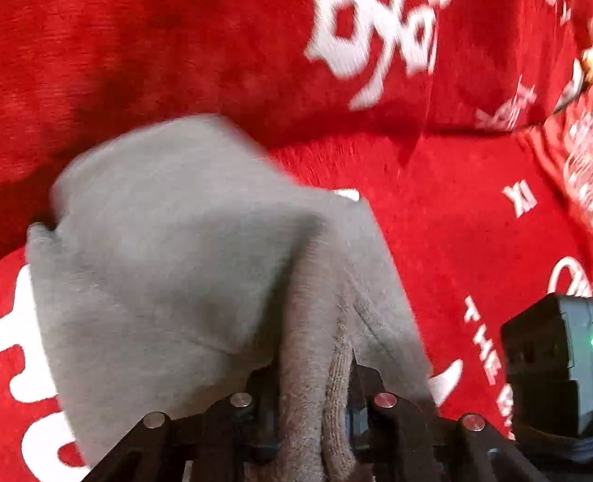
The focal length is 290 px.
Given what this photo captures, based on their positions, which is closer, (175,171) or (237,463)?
(237,463)

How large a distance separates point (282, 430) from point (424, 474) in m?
0.04

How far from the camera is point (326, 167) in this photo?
0.24m

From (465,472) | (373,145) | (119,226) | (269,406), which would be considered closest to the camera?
(465,472)

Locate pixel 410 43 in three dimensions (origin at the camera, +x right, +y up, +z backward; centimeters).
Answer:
(8.4, 15.8, -17.1)

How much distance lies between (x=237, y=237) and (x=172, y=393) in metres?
0.08

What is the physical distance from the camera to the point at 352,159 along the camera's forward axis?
25.2 cm

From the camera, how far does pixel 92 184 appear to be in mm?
117

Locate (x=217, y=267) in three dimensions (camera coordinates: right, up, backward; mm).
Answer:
(-38, -12, -133)

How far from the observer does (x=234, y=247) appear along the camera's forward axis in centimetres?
13.8

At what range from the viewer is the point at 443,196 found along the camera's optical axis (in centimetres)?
28.2

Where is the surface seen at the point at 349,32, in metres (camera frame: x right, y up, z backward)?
(0.031, 0.135, -0.145)

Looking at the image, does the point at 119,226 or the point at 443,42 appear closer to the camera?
the point at 119,226

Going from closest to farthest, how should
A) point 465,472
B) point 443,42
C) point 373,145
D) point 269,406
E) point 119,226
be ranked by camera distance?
1. point 465,472
2. point 269,406
3. point 119,226
4. point 443,42
5. point 373,145

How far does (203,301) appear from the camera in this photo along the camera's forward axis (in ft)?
0.42

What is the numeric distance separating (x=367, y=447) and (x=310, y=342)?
0.136 ft

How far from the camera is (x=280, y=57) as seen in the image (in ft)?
0.47

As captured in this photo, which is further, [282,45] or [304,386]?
[282,45]

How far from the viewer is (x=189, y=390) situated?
11.4 centimetres

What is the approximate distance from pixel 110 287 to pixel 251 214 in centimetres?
8.1

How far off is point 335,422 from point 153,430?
2.15 inches

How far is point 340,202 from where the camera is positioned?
0.618ft

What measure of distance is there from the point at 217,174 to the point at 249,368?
0.10 meters
